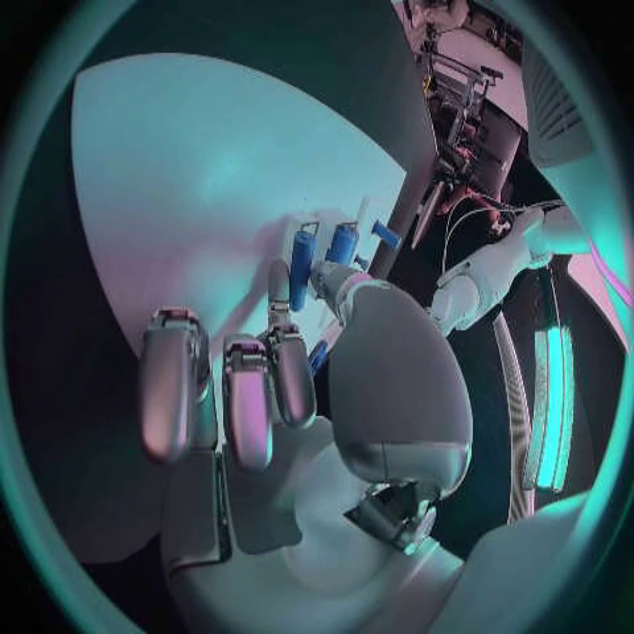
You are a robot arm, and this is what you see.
Please report the distance between the lens and the point at x=315, y=131. Reply in plain English.
Answer: The picture puts the point at x=315, y=131 at a depth of 92 millimeters.
Give me the range from the camera to the point at x=153, y=307. Reply in plain English.
Answer: The point at x=153, y=307 lies at roughly 70 millimeters from the camera.
Find how much deeper the point at x=453, y=163 is than the point at x=256, y=164 in this image. Reply in plain English.
Answer: The front-to-back separation from the point at x=256, y=164 back to the point at x=453, y=163 is 320 millimeters.
Distance of the point at x=311, y=145 relative to the point at x=453, y=163? Reply in plain English.
Answer: The real-world distance between the point at x=453, y=163 and the point at x=311, y=145 is approximately 646 millimeters.
How far is the point at x=175, y=245 from me, looking through this camera? Reply in plain English.
Answer: Measured from the camera, the point at x=175, y=245 is 67 millimeters away.
